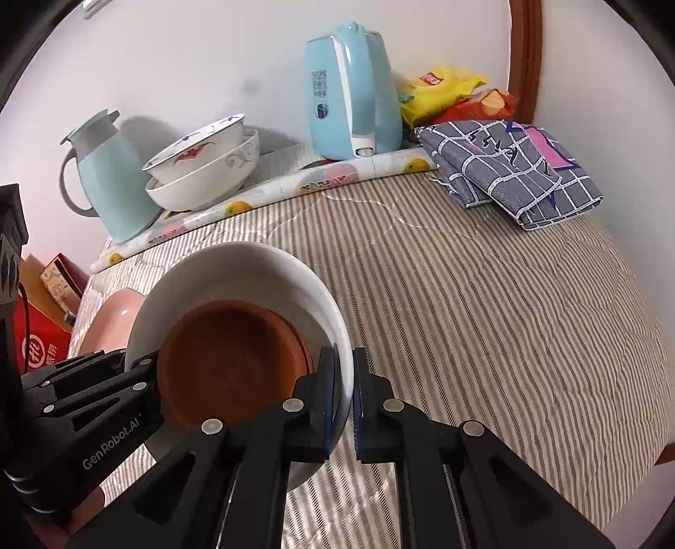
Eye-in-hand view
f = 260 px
Is it the folded checked cloth seen at x=514, y=169 or the brown clay bowl seen at x=232, y=358 that's closer to the camera?
The brown clay bowl
By what amount is pixel x=444, y=111 deeper than the white bowl seen at x=236, y=270?
Around 20.7 centimetres
Of pixel x=169, y=128 and the light blue kettle seen at x=349, y=93, which has the smaller depth?
The light blue kettle seen at x=349, y=93
Depth of pixel x=161, y=272 minus depth of pixel x=528, y=184?
Around 4.5 centimetres
Note to self: check how much farther pixel x=525, y=424 is from the camera than pixel x=230, y=438.
Around 8.3 centimetres
Looking at this photo, what's the depth of pixel x=394, y=423?
Around 7.1 centimetres
How far is the light blue kettle seen at x=349, y=93 from the white bowl seen at x=236, y=270?
Around 23.3 centimetres
how far is the brown clay bowl seen at x=232, y=358 from the folded checked cloth seen at x=514, y=169 in real life
Around 36.7 centimetres
